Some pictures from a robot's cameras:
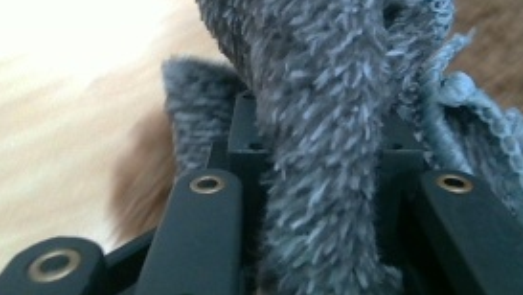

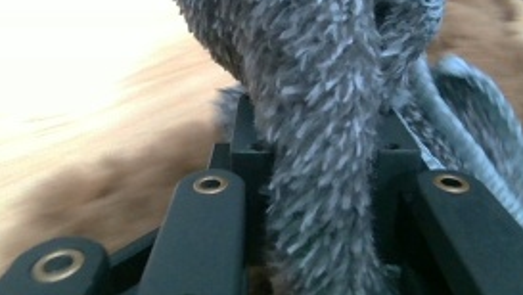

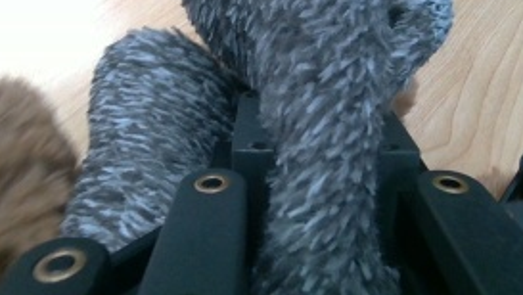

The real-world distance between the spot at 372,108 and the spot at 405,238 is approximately 2.6 centimeters.
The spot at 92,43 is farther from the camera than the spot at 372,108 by 17.8 centimeters.
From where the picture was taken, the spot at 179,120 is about 14.5 centimeters away.
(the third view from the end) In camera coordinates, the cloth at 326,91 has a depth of 7.9 centimeters.
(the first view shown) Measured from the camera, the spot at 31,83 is 24.7 centimeters away.
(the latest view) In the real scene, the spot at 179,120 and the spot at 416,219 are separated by 9.3 centimeters, point to point.
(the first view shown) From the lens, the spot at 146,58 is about 26.4 centimeters away.
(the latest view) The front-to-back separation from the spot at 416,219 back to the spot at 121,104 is 8.0 centimeters.
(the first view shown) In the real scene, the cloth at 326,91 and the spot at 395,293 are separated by 4.0 centimeters, point to point.
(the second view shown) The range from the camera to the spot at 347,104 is 7.9 centimeters.
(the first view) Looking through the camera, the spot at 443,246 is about 6.3 centimeters away.
